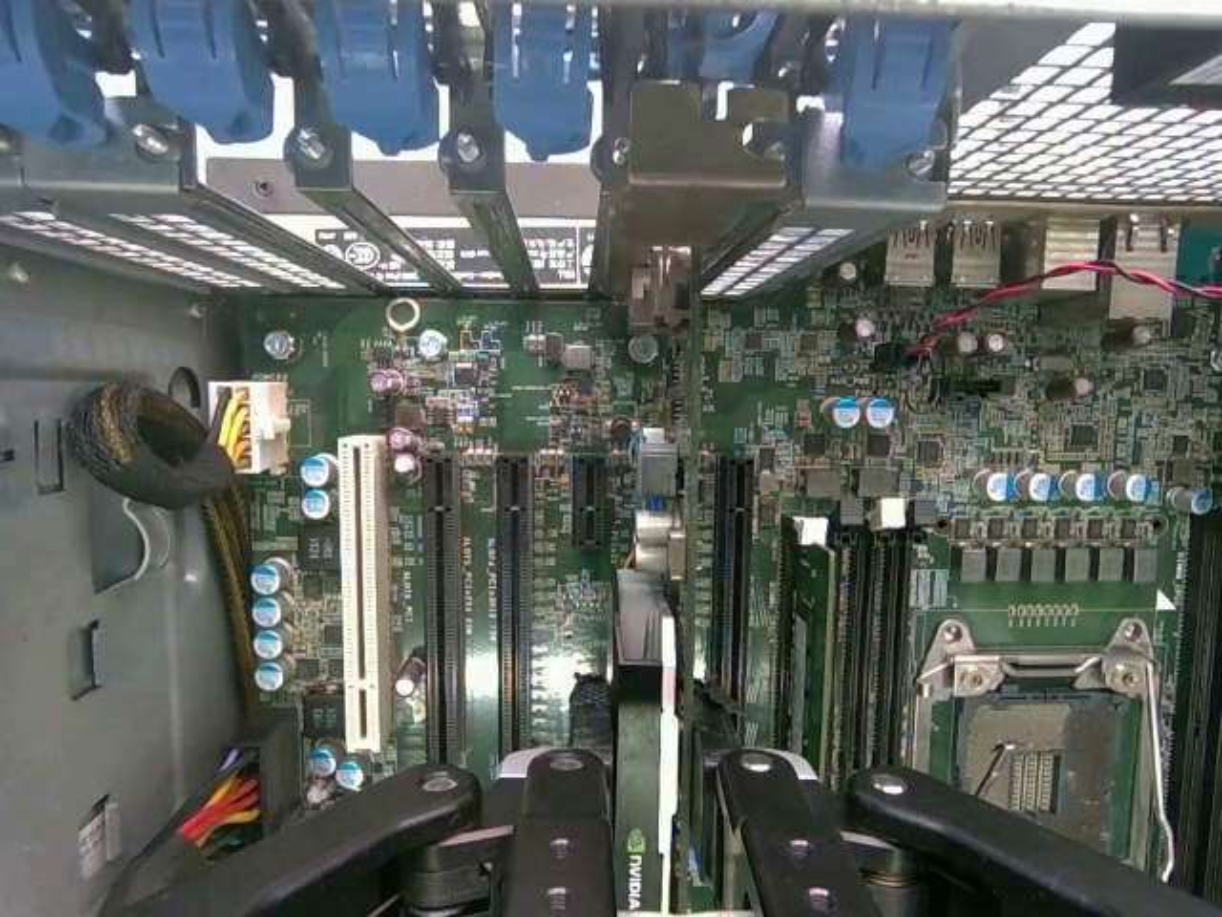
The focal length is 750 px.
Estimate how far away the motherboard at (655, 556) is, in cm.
22.1
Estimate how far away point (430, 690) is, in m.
0.216
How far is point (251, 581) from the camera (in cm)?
21.1
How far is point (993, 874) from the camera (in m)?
0.083
